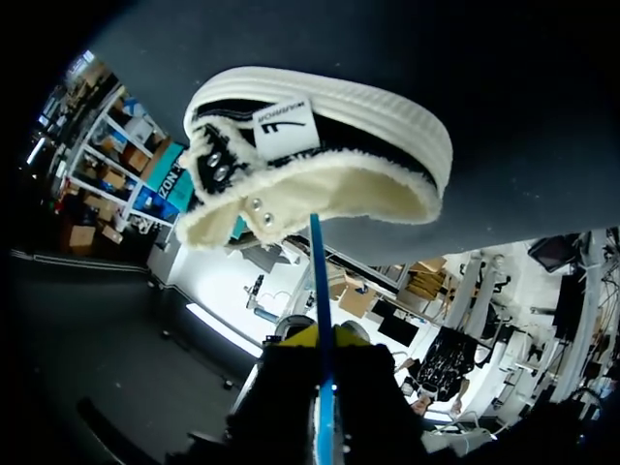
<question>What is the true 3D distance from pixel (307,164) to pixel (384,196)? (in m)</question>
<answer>0.061 meters</answer>
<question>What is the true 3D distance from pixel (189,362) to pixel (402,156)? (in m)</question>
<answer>4.280 meters</answer>
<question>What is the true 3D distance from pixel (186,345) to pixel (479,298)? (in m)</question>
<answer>4.545 meters</answer>
